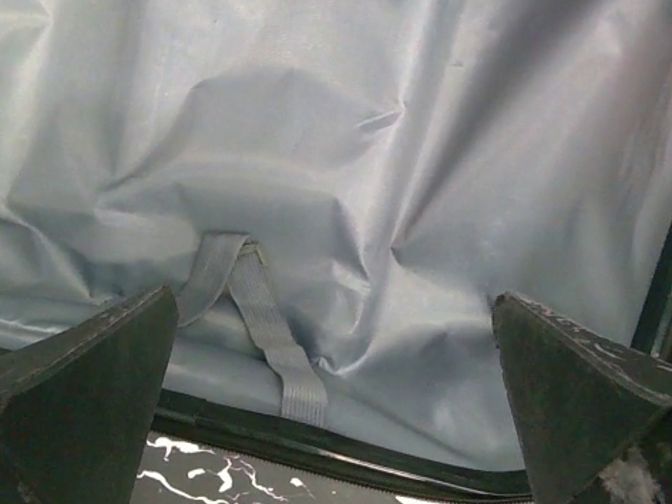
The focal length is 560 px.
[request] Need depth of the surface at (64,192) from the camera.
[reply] 0.32 m
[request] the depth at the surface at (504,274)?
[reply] 0.31 m
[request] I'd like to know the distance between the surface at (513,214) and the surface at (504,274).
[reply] 0.04 m
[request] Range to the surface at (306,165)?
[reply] 0.31 m
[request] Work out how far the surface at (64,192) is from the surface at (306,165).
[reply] 0.14 m
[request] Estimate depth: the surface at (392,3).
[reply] 0.29 m
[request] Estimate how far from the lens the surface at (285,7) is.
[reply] 0.30 m
